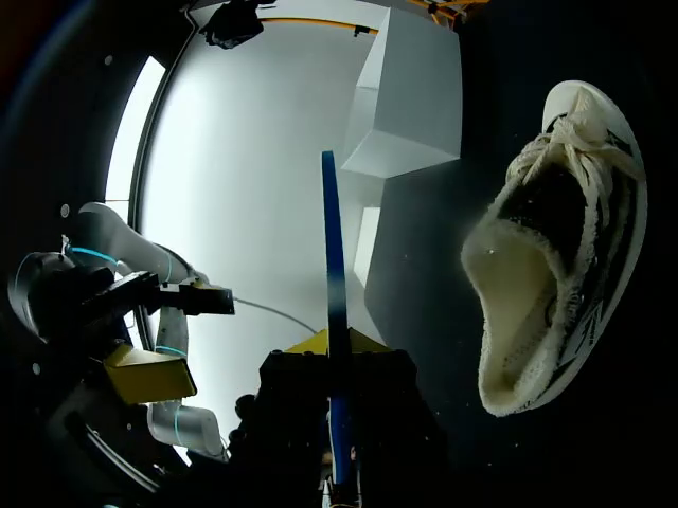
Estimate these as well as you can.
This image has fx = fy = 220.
is point column 174, row 246 more distant from the lens than point column 397, row 87 -> yes
Which has the lower depth value, point column 495, row 293 or point column 150, row 235? -> point column 495, row 293
What's the z-distance of point column 255, row 139 from the camera? -> roughly 1.33 m
